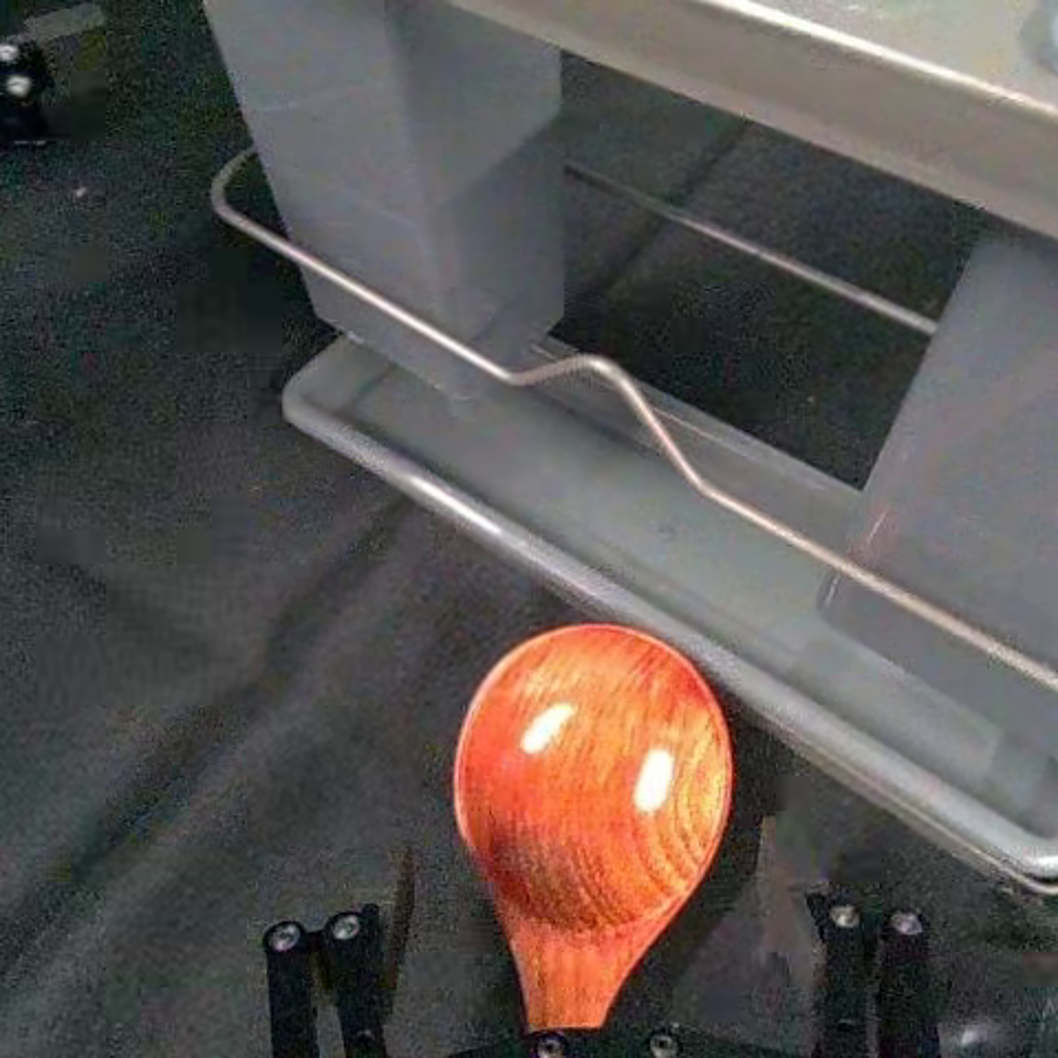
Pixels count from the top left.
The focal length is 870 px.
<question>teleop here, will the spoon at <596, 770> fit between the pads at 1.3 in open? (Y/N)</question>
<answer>N</answer>
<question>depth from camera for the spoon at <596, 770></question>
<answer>~0.195 m</answer>
